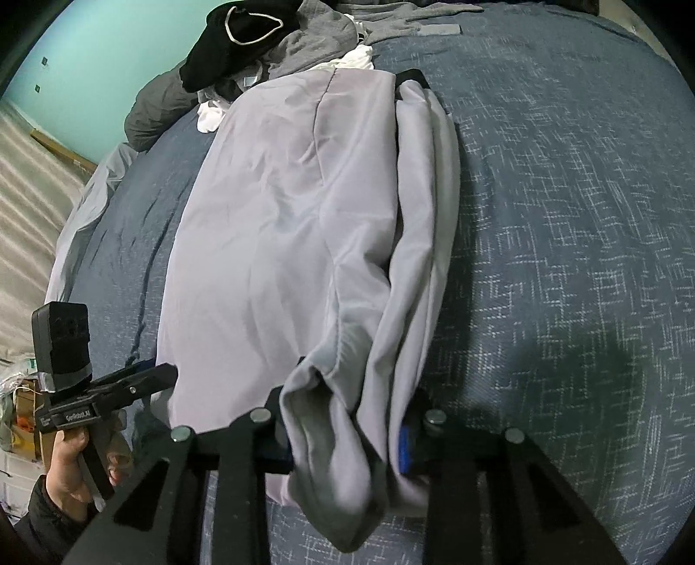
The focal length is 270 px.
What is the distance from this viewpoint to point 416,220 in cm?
10.6

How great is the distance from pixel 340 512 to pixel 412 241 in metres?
0.101

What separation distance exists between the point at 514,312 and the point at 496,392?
0.038 m

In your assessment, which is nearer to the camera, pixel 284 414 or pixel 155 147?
pixel 284 414

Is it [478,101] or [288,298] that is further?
[478,101]

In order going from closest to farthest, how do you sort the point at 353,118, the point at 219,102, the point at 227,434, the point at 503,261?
the point at 227,434 → the point at 503,261 → the point at 353,118 → the point at 219,102

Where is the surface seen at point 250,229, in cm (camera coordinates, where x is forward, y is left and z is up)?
(14.8, 5.7, 4.1)

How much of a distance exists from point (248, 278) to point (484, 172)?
6.18 inches

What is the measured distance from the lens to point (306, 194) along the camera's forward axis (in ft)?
0.456

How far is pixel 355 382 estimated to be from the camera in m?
0.087

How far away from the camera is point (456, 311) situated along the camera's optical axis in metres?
0.121

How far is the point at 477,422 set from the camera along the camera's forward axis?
0.098 meters

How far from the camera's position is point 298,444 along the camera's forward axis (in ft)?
0.230

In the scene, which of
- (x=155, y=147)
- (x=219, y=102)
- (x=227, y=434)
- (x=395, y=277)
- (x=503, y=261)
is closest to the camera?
(x=227, y=434)

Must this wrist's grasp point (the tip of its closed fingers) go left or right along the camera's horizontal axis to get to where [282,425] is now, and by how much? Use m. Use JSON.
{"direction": "left", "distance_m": 0.021}

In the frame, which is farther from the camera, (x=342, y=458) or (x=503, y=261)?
(x=503, y=261)

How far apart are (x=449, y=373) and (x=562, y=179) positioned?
14.0 centimetres

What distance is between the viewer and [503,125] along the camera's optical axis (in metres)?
0.146

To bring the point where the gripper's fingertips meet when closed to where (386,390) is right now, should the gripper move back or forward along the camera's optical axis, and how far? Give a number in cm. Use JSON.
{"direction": "back", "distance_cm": 4.7}

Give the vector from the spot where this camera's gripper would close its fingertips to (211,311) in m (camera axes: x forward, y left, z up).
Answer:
(0.015, 0.081, 0.028)

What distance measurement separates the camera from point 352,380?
8.7cm

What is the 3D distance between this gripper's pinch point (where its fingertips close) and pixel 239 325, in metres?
0.061

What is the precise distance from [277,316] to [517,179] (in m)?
0.161

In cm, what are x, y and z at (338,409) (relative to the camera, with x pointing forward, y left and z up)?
(8.1, 0.3, -3.6)

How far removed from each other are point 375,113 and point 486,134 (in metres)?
0.091

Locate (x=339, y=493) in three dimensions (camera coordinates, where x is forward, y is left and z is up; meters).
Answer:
(0.066, 0.002, -0.060)

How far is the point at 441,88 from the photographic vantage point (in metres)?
0.192
